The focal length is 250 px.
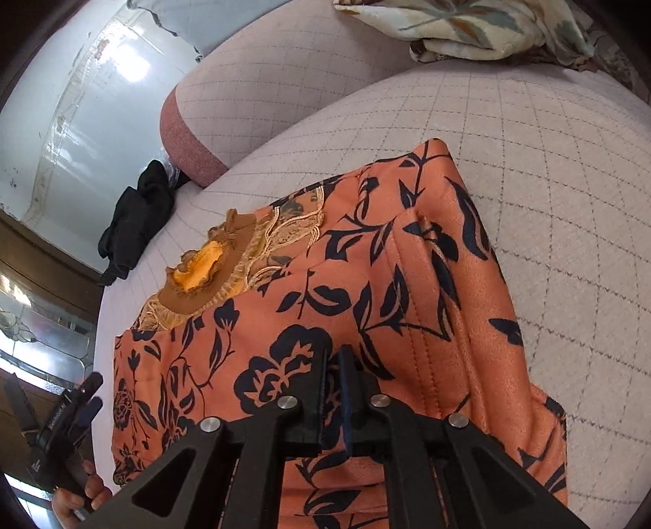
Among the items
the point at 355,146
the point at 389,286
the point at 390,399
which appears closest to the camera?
the point at 390,399

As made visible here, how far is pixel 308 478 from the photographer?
0.084 meters

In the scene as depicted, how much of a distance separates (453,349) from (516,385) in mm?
28

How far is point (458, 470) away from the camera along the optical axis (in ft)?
0.151

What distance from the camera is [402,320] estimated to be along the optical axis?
9.2 centimetres

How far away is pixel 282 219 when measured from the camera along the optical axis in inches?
6.70

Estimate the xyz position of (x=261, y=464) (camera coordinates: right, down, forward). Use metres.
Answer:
(-0.017, 0.044, 0.048)

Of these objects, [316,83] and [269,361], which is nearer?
[269,361]

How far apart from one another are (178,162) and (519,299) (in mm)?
513

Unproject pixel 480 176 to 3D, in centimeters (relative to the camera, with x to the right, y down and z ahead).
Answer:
(8.7, -6.2, 11.3)

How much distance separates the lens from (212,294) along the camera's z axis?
18.0 centimetres

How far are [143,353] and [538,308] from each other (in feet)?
0.919

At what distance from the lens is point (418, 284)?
89 millimetres

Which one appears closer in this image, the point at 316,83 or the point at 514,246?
the point at 514,246

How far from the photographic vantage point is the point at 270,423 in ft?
0.212

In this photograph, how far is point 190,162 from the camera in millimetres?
352

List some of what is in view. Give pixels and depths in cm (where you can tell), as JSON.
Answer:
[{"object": "orange flower dress", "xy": [366, 285], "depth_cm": 10.7}, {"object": "black clothes", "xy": [134, 219], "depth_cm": 32.8}, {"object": "pink bed", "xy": [570, 170]}]

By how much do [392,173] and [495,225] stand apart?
61mm
